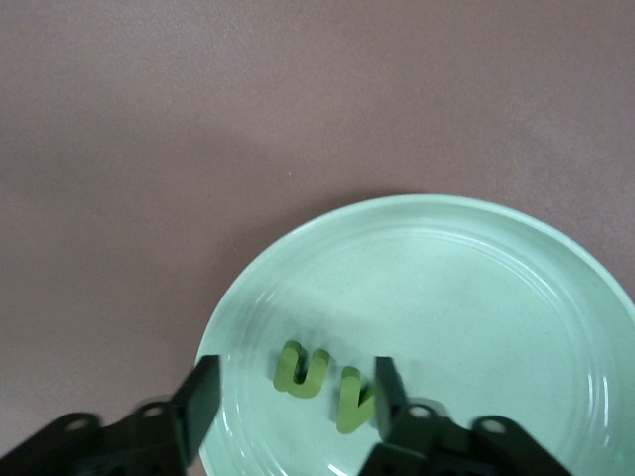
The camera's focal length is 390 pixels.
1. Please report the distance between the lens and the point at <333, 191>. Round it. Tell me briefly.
Its depth is about 0.18 metres.
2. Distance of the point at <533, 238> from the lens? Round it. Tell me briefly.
I'd estimate 0.15 metres.
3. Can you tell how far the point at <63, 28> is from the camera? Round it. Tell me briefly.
Looks like 0.18 metres.
